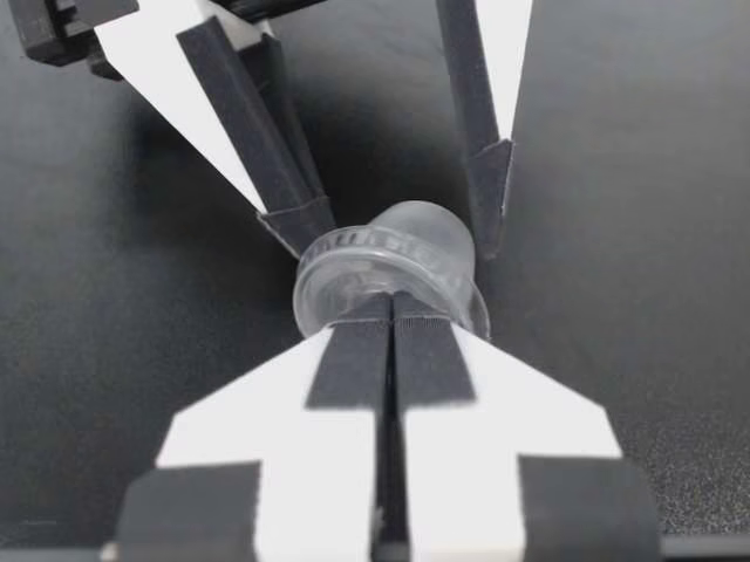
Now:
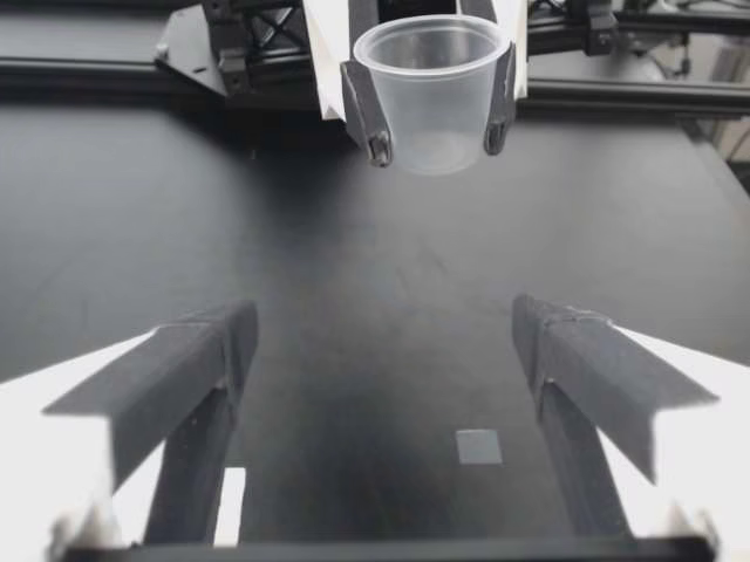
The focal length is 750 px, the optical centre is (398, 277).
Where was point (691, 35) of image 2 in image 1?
out of view
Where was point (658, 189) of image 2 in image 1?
out of view
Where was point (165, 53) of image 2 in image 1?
out of view
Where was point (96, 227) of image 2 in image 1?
out of view
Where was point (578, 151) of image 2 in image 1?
out of view
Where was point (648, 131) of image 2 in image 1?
out of view
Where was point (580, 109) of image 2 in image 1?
out of view
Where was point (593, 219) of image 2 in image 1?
out of view
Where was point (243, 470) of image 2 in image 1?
out of view
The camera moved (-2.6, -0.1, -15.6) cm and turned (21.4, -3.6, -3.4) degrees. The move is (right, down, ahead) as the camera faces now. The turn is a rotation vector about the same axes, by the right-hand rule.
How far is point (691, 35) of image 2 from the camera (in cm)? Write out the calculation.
In image 1: out of view, so can't triangulate
Depth ~ 74.4 cm
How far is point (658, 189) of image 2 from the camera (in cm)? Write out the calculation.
In image 1: out of view, so can't triangulate
Depth ~ 49.4 cm
